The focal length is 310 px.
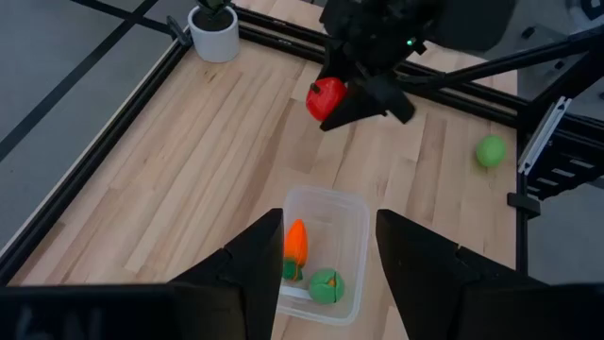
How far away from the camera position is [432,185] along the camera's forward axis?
1.863 feet

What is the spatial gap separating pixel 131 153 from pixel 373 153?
0.438 m

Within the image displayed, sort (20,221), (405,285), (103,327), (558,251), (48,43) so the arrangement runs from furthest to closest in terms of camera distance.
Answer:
(48,43)
(558,251)
(20,221)
(405,285)
(103,327)

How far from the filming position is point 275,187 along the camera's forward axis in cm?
53.4

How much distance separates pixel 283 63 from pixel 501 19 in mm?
476

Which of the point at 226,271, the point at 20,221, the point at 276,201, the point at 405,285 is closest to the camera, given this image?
the point at 226,271

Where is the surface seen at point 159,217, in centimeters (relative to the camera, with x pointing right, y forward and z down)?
(-23.4, 49.0, 7.2)

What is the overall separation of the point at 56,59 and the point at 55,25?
286mm

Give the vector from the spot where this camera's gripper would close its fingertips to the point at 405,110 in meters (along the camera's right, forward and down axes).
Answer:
(0.096, 0.210, -0.085)

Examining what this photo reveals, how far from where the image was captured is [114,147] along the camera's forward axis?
1.758 feet

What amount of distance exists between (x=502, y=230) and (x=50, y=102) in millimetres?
1997

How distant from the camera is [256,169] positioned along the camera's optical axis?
1.793 ft

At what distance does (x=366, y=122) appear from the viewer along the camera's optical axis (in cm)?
61.9

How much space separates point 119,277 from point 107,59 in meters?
1.723

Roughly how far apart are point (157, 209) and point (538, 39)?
106.97 inches

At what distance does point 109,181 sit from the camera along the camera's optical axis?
0.507m

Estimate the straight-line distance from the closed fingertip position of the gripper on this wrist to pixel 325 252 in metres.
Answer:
0.398

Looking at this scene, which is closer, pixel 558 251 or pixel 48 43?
pixel 558 251

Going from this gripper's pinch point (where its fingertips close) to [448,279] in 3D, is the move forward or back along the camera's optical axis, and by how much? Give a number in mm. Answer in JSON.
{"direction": "back", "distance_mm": 47}

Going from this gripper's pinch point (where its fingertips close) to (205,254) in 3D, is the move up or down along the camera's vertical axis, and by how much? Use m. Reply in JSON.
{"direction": "down", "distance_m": 0.107}

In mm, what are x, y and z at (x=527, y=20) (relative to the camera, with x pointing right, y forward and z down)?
(1643, 2226, -1124)

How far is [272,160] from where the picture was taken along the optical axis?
21.96 inches

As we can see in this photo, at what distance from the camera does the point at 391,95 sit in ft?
1.006

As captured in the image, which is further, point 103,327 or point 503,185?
point 503,185

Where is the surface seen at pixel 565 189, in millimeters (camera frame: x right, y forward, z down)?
(632, 730, 40)

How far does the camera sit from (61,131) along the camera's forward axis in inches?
58.39
